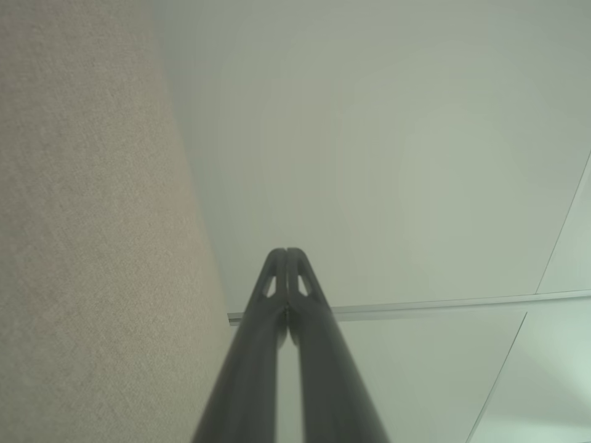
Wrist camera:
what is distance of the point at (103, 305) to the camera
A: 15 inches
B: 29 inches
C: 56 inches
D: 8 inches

D

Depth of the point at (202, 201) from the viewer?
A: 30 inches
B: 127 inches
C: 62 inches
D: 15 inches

A

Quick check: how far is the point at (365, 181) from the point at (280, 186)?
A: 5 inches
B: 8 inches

B

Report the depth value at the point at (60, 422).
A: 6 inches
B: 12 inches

A

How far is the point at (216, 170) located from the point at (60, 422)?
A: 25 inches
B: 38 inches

A

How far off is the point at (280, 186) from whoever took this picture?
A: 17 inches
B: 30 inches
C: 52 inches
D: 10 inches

B

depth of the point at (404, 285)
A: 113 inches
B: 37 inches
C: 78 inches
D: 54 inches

B

